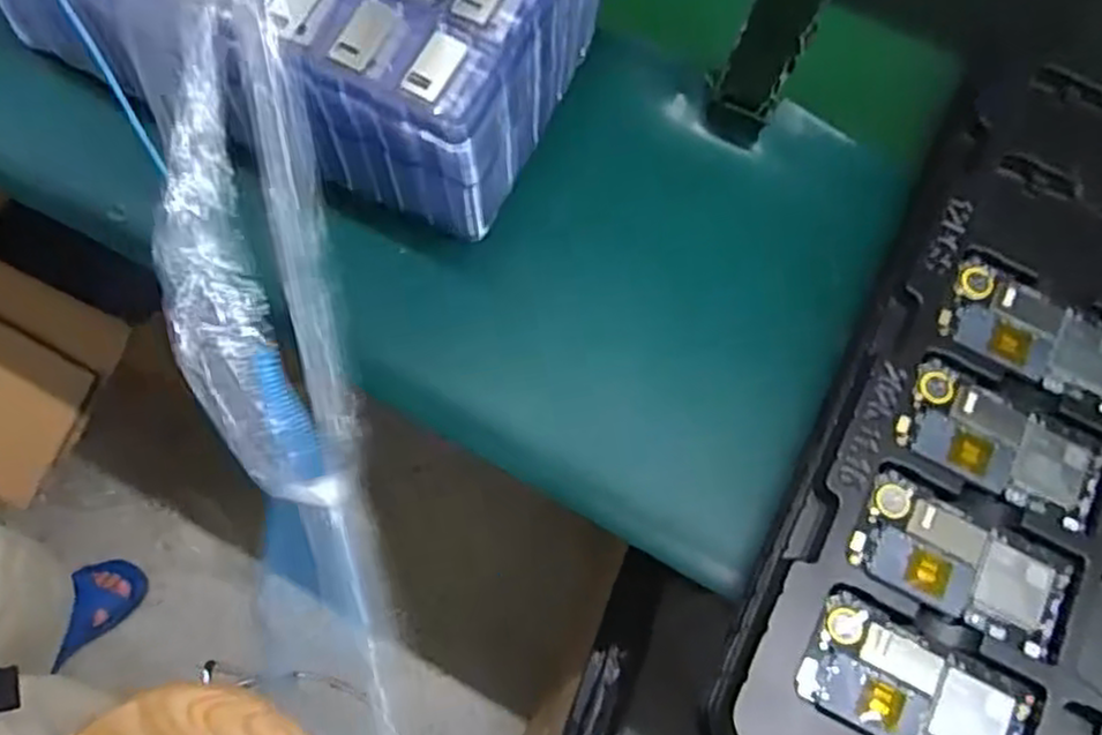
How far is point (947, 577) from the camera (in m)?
0.475
